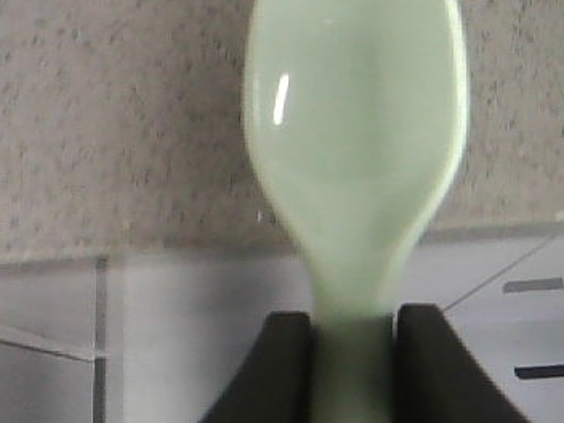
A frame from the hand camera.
Depth comparison of the spot at column 532, row 358 and the spot at column 294, row 167: the farther is the spot at column 532, row 358.
In this photo, of the spot at column 225, row 60 and the spot at column 463, row 77, the more distant one is the spot at column 225, row 60.
The range from the camera to the spot at column 409, row 334 is 10.7cm.
The z-distance from the camera to the spot at column 335, row 117 is 13.2cm.
